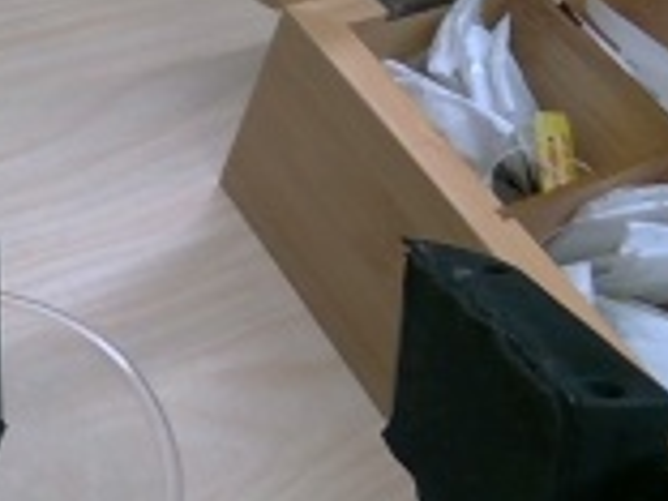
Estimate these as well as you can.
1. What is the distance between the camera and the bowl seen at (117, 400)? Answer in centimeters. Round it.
23 cm
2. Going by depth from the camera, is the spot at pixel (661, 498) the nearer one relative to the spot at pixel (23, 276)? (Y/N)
Y
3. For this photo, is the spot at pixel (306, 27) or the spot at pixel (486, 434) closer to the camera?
The spot at pixel (486, 434)
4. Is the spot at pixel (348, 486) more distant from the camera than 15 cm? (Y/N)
Y
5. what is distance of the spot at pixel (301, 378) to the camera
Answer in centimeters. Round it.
28 cm
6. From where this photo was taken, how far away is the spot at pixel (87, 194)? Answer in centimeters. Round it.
29 cm
